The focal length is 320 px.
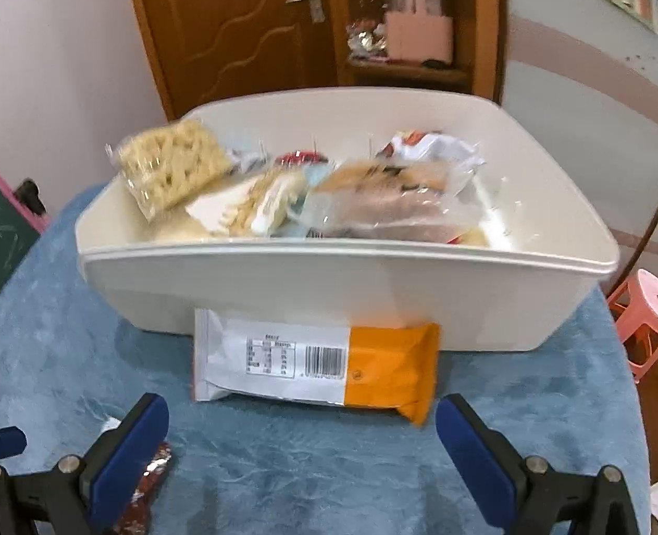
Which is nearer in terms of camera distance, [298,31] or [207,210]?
[207,210]

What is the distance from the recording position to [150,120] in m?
1.225

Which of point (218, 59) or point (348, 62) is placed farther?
point (218, 59)

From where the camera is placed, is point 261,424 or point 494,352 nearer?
point 261,424

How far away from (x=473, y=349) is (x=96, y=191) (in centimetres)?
52.5

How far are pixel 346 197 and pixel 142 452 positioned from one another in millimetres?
162

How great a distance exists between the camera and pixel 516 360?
0.170 metres

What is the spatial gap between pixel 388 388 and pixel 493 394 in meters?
0.069

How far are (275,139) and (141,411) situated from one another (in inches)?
12.28

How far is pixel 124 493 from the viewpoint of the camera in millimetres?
58

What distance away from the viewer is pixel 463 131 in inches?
11.72

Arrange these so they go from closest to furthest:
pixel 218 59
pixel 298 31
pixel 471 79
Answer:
pixel 471 79 → pixel 298 31 → pixel 218 59

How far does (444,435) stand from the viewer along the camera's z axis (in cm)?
9.8

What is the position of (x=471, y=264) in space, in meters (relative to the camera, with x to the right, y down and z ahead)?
(0.057, -0.002, 0.119)

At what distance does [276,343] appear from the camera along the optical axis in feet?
0.493

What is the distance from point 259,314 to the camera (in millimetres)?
163

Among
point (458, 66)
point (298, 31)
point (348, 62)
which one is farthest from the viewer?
point (298, 31)

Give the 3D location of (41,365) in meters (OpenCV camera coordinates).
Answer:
(-0.246, 0.076, 0.180)

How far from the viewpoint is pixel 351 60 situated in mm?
749

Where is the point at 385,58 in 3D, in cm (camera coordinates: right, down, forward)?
(16.4, -57.4, 72.8)

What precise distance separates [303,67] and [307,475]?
55.66 inches

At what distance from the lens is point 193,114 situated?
29.5 cm

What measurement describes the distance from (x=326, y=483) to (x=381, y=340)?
0.077 m
